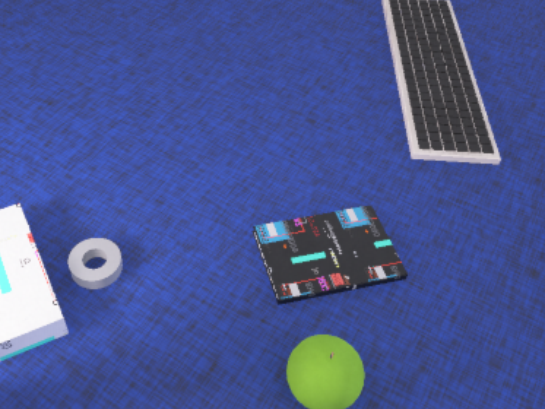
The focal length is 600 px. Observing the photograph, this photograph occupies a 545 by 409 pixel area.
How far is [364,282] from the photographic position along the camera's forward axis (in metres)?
0.78

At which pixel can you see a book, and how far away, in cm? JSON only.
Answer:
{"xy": [328, 254], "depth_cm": 80.1}

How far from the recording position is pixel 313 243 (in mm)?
811

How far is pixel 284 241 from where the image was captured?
0.81m

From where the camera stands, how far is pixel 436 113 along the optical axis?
3.271 ft

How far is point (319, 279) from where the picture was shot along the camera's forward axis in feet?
2.54

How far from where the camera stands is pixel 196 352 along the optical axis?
0.70 metres

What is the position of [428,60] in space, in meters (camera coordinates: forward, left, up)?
(1.084, -0.268, 0.250)

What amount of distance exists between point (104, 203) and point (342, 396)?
16.56 inches

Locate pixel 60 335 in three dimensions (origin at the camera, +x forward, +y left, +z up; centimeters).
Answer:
(69.4, 25.2, -15.6)

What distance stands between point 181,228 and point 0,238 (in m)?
0.24

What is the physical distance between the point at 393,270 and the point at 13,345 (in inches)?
18.69

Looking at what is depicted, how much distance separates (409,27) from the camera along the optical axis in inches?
45.15

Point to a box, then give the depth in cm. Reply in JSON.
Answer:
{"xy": [6, 284], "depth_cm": 69.1}

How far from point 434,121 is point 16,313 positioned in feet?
2.23

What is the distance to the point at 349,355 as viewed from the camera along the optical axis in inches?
25.38

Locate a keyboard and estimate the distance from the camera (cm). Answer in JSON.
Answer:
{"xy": [437, 83], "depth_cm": 104.4}
